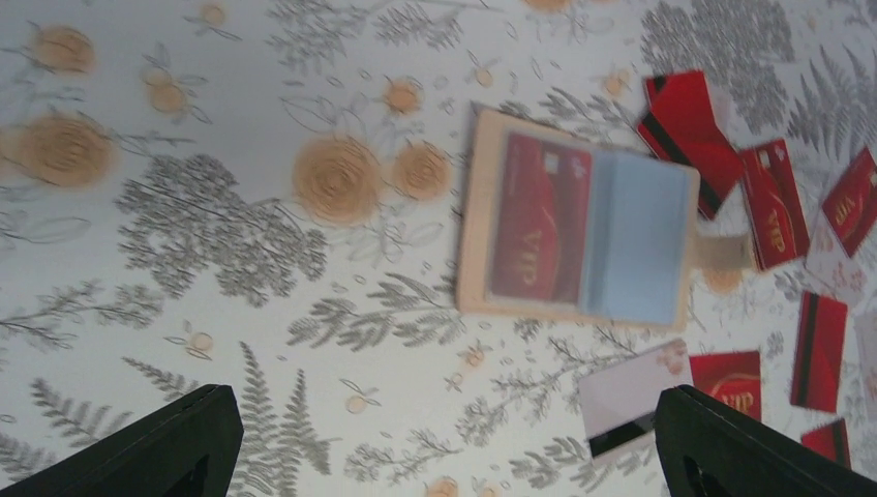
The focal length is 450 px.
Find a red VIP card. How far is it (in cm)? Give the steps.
Pixel: (768, 176)
Endpoints: (758, 146), (785, 261)
Size in the image = sqrt((785 - 758)**2 + (261 - 146)**2) = 118 px
Physical size ~ 8.6 cm
Distance = focal length * physical size / size in the image = 450 * 8.6 / 118 = 32.8 cm
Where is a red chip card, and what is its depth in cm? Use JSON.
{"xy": [850, 201], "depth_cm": 35.5}
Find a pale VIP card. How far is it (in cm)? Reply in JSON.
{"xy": [829, 264], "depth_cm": 34.1}
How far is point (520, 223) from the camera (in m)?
0.237
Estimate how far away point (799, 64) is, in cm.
34.0
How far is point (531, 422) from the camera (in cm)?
24.3
